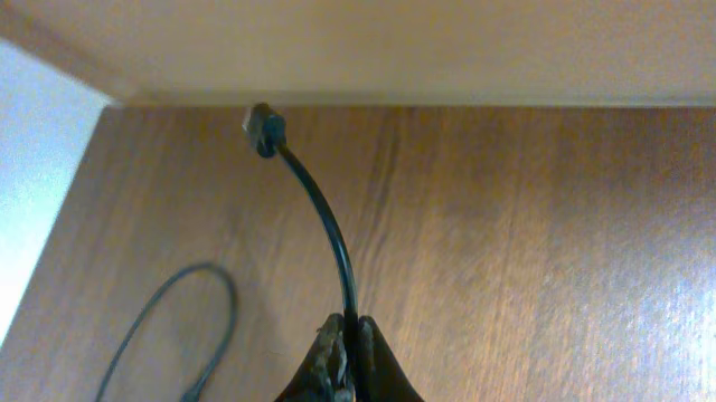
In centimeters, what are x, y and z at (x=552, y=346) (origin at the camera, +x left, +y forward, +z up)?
(-11.2, 20.4, -8.3)

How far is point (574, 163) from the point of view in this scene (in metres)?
0.228

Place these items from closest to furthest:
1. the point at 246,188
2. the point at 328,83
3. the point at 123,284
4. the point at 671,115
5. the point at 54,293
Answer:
the point at 671,115
the point at 328,83
the point at 246,188
the point at 123,284
the point at 54,293

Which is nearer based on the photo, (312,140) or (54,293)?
(312,140)

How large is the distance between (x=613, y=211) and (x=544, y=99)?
0.086 metres

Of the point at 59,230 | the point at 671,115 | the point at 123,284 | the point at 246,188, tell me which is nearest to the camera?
the point at 671,115

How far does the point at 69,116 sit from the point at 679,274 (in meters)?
0.576

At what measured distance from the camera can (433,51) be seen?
24.1cm

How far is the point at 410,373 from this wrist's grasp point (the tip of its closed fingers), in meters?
0.157

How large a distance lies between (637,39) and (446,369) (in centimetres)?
21.5

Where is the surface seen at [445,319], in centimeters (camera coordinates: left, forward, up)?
(-5.8, 23.0, -7.6)

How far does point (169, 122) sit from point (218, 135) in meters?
0.081

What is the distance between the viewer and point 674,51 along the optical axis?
195 millimetres

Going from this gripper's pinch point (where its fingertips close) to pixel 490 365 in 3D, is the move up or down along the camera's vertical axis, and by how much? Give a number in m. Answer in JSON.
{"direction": "down", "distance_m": 0.063}

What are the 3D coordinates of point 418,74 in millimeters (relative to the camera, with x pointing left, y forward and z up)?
(-46, 261, 91)

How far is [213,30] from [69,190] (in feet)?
0.990

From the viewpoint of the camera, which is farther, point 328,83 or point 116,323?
point 116,323

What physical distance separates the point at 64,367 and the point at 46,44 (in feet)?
1.092

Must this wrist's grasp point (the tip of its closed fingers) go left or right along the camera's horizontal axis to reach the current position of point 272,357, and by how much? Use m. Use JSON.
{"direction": "left", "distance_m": 0.061}

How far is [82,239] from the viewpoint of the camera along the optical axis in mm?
401

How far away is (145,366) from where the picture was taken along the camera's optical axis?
1.027 ft

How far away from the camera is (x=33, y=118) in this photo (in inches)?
15.43

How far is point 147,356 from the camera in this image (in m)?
0.316

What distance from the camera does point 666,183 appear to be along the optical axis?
8.10 inches

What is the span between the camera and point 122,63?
0.390 metres

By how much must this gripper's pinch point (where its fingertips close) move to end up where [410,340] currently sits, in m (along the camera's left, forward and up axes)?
(-0.036, 0.140, -0.056)

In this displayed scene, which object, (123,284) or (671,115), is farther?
(123,284)
